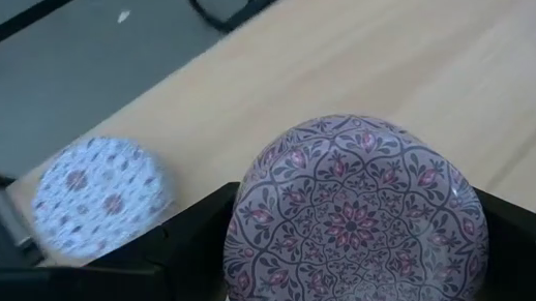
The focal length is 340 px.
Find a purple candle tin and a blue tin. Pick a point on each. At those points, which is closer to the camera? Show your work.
Purple candle tin: at (357, 218), depth ≈ 7.1 cm
Blue tin: at (100, 196), depth ≈ 16.3 cm
Compare the depths: 7.1 < 16.3
Answer: purple candle tin
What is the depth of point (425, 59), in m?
0.24
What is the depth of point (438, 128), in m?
0.23
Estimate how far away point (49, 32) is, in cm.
130.2
